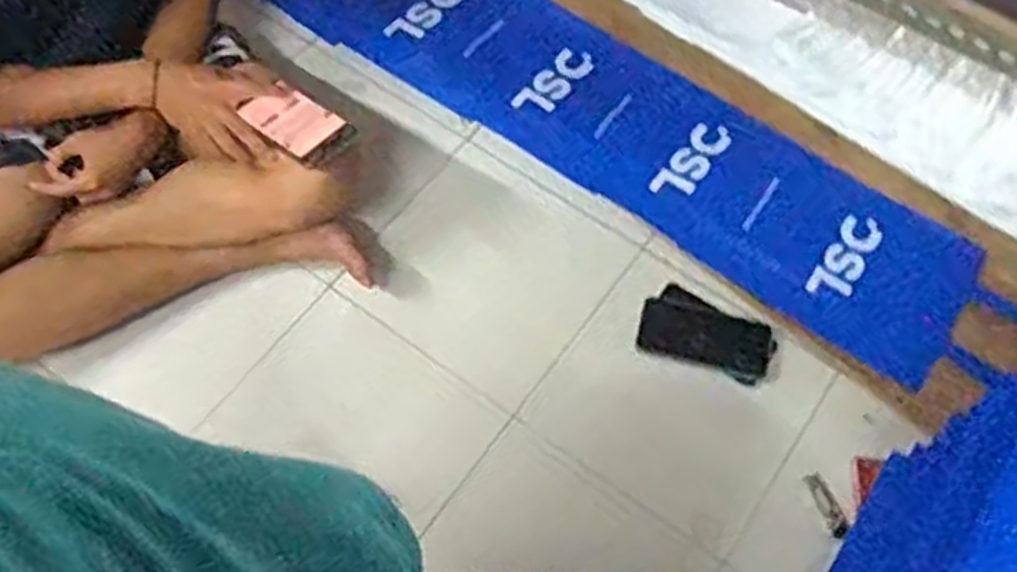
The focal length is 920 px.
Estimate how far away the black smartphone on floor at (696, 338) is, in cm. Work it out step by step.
Opposite edges: (639, 321), (773, 354)
Physical span ≈ 17.6 cm
Span in pixels = √((773 - 639)² + (354 - 321)²) = 138 px
Distance from the camera = focal length · physical span / span in pixels = 920 · 17.6 / 138 = 117.3 cm
